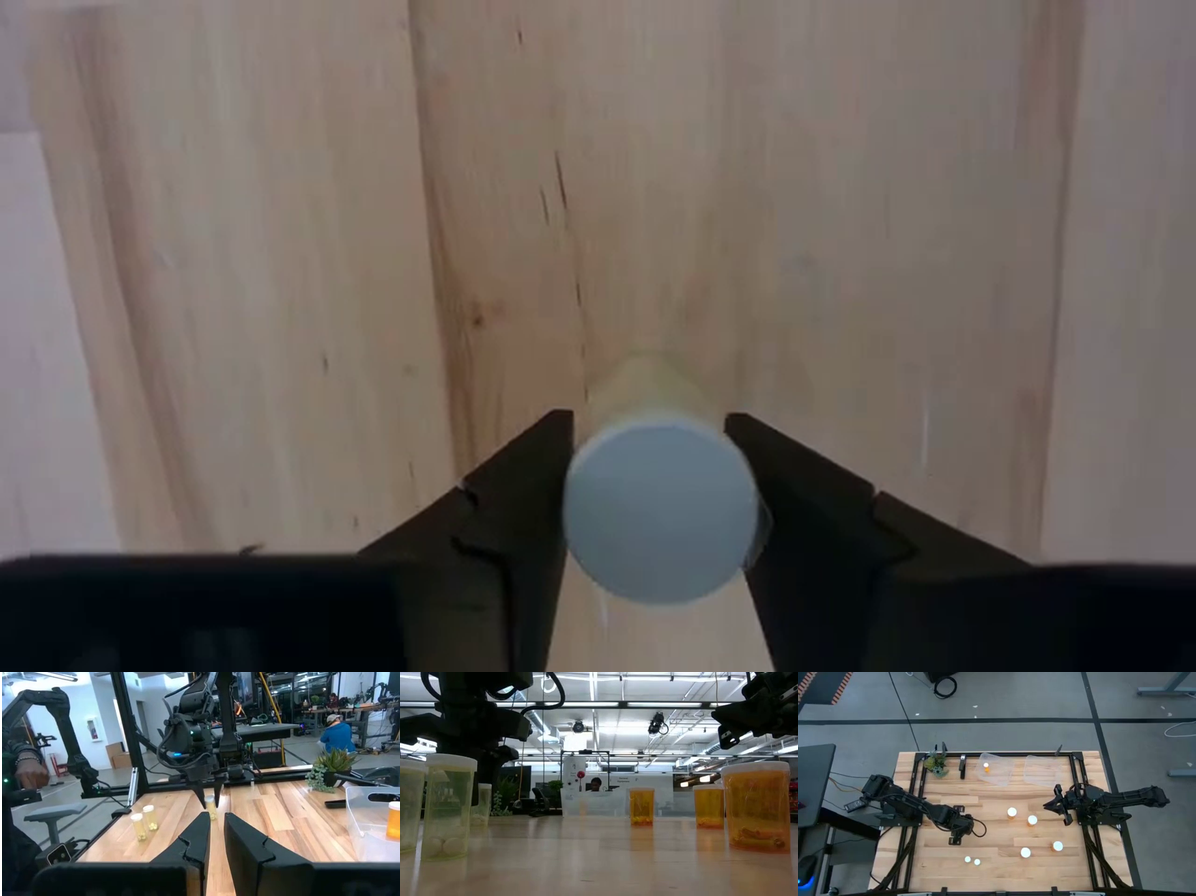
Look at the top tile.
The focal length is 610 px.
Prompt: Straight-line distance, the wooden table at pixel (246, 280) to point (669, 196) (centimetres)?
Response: 10.2 centimetres

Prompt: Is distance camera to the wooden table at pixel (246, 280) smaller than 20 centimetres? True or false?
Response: true

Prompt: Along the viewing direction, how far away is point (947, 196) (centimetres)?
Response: 13.0 centimetres

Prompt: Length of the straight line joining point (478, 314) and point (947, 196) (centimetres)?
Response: 10.7 centimetres

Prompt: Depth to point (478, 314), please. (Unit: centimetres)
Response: 14.1 centimetres

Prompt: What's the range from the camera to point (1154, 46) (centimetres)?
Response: 12.3 centimetres

